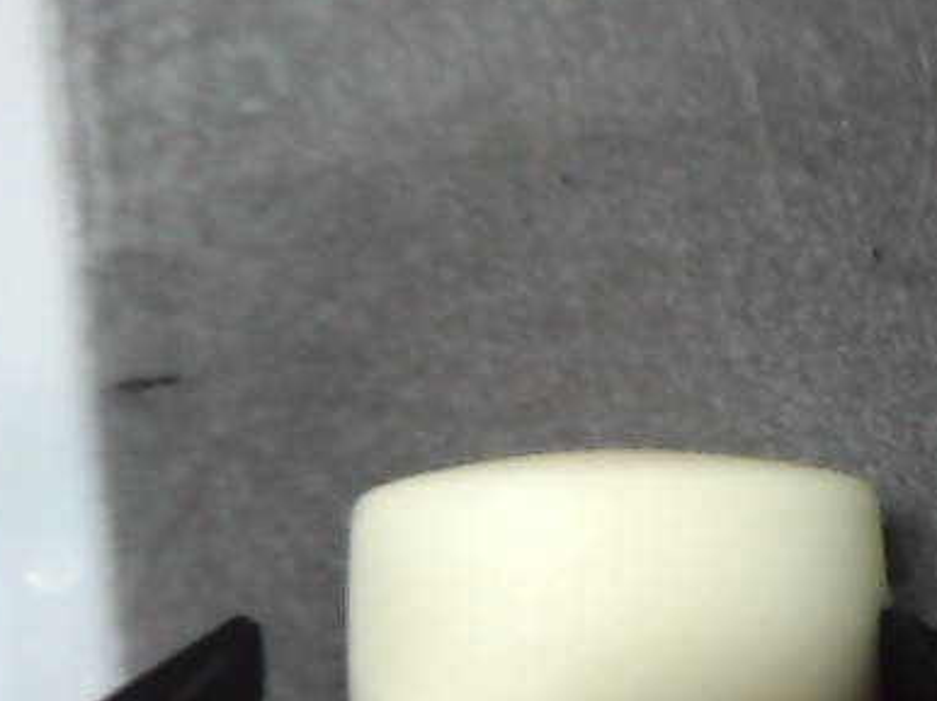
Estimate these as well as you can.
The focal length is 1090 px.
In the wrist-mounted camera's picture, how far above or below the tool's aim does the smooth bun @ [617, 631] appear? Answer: 0.013 m up
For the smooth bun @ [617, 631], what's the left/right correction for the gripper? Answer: 0.004 m to the right
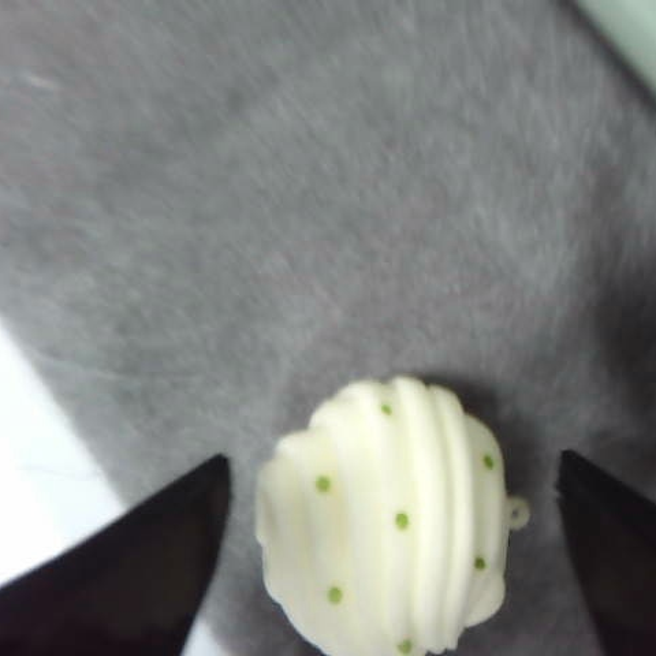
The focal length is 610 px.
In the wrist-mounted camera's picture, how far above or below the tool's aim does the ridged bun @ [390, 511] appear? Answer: 0.001 m down
